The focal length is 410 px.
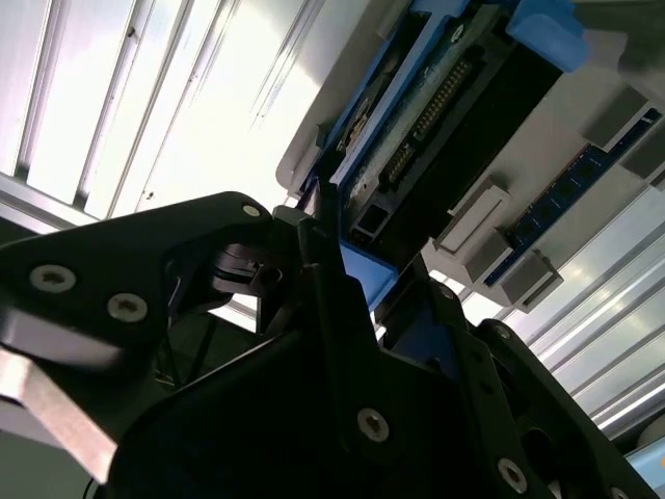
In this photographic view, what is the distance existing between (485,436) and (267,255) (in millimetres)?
63

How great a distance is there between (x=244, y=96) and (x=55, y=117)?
4.89 inches

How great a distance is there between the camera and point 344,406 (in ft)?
0.21

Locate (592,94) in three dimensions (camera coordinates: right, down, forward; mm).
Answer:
(152, -89, 236)

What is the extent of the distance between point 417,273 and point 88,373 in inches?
3.73

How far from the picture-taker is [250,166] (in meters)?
0.27

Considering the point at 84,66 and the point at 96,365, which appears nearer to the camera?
the point at 96,365

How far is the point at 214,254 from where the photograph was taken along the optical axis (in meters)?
0.10

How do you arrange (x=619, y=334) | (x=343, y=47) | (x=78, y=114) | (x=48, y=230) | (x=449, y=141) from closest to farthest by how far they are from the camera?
(x=449, y=141) < (x=343, y=47) < (x=78, y=114) < (x=48, y=230) < (x=619, y=334)

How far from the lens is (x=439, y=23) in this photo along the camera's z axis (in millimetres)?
129

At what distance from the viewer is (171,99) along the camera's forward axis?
0.830ft

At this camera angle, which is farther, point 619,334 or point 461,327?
point 619,334

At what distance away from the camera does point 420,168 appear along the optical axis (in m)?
0.11

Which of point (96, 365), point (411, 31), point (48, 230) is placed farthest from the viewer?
point (48, 230)

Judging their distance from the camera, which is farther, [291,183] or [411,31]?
[291,183]

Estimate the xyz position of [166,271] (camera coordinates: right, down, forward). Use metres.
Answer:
(-0.033, 0.005, 0.082)

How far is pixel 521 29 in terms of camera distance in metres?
0.09

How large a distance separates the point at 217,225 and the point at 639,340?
386mm

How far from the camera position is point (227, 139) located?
0.27 metres

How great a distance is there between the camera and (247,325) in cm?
33.8

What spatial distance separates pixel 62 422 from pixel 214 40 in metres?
0.23

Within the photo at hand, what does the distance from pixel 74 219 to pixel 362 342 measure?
29.2 centimetres

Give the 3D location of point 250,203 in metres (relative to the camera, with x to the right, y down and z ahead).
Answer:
(-0.021, -0.012, 0.111)
